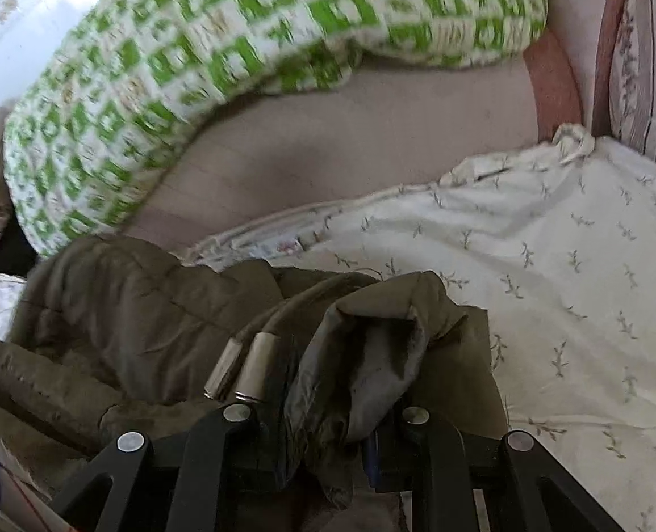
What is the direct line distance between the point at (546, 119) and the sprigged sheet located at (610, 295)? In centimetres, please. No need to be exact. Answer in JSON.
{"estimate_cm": 24}

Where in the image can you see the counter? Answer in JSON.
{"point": null}

